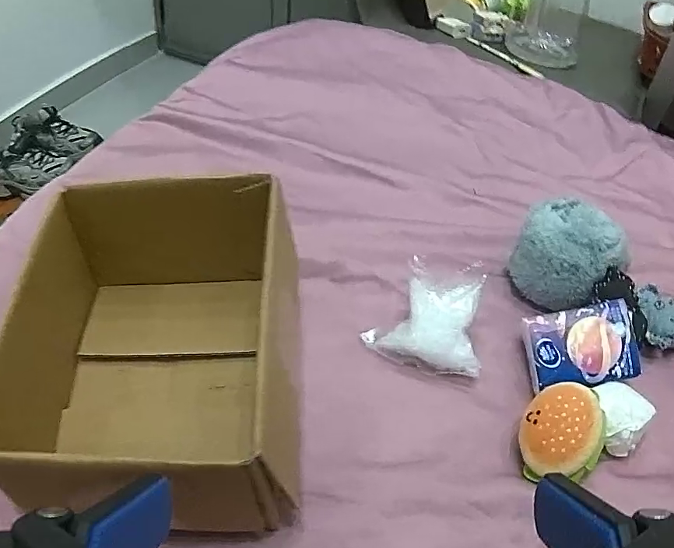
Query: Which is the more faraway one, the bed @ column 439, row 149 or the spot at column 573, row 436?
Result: The bed @ column 439, row 149.
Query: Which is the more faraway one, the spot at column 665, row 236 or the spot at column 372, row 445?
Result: The spot at column 665, row 236.
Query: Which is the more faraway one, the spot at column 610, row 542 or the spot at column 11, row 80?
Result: The spot at column 11, row 80.
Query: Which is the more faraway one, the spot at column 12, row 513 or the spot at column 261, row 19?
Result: The spot at column 261, row 19.
